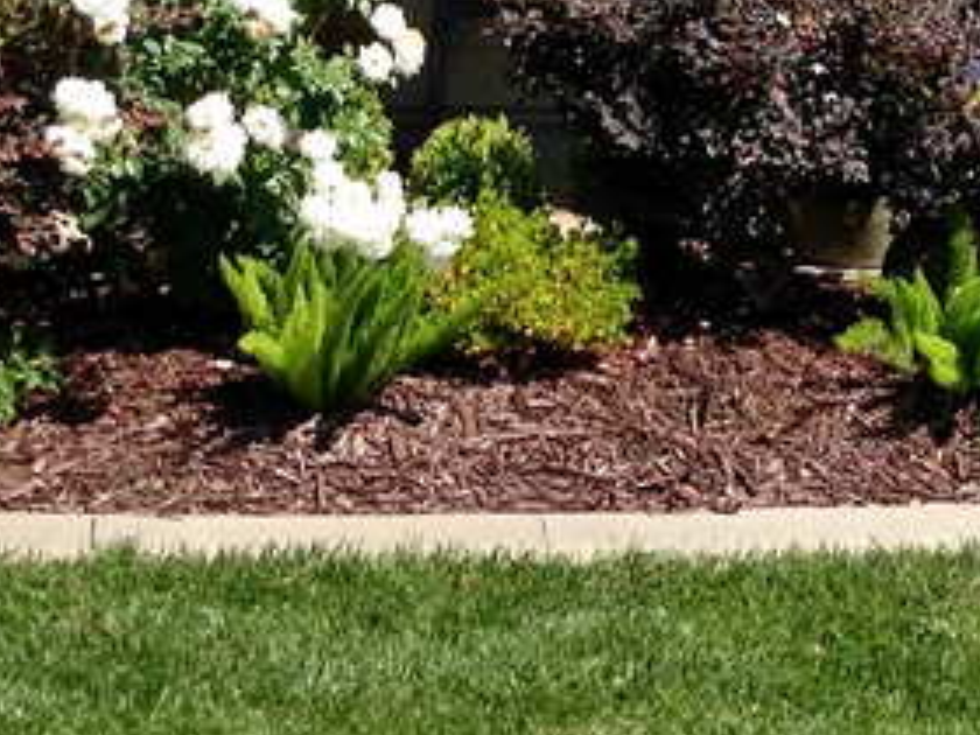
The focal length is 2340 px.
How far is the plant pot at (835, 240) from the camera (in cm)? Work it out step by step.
Endpoints: (791, 230), (891, 230)
Physical size ≈ 23.5 cm
Apparent size = 891 − 791 = 100 px
Distance from the camera = focal length × physical size ÷ apparent size = 2340 × 23.5 ÷ 100 = 549.9 cm
